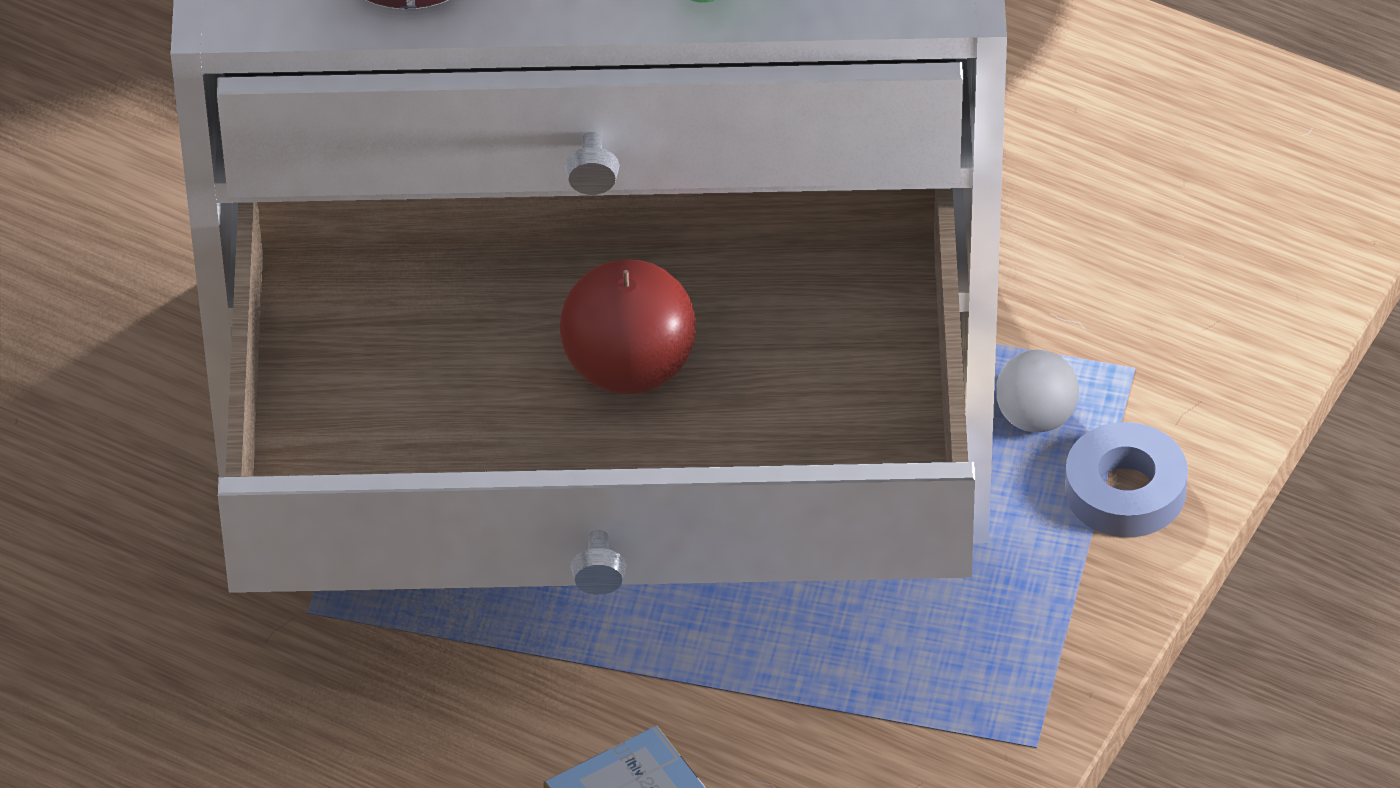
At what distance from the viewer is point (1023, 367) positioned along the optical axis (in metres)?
3.372

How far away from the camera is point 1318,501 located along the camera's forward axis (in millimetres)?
4499

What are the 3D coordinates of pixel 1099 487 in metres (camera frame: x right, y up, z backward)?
(0.221, -0.052, -3.348)

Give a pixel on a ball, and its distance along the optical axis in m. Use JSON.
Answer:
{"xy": [1037, 391], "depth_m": 3.366}

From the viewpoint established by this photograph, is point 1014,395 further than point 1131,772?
No

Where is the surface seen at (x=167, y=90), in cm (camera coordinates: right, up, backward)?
(-31.5, 18.0, -358.3)

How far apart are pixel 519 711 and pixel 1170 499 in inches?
14.99

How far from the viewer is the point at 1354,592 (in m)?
4.442

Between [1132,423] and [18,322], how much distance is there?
640 mm

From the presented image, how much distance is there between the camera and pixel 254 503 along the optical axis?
3009 mm

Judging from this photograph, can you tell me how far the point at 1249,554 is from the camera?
446.7 centimetres

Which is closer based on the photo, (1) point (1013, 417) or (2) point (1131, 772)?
(1) point (1013, 417)

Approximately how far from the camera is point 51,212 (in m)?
3.520

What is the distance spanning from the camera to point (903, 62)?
316.3 cm

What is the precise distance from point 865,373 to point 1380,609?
4.449 feet

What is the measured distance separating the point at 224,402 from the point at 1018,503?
17.79 inches

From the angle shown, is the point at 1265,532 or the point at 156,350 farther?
the point at 1265,532

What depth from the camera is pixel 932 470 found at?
9.866 feet
